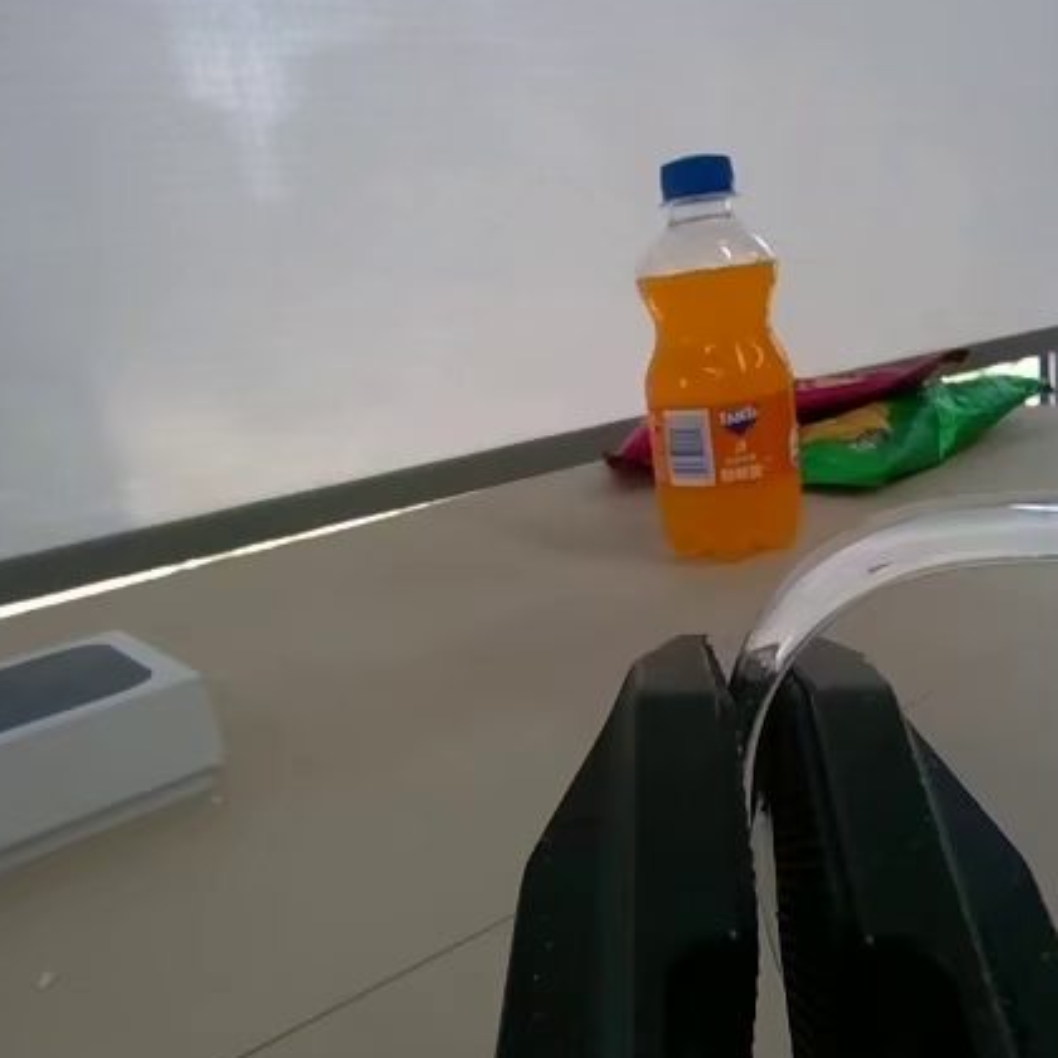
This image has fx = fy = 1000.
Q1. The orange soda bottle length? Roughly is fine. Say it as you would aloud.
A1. Seventeen centimetres

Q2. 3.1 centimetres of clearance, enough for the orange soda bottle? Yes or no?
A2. No

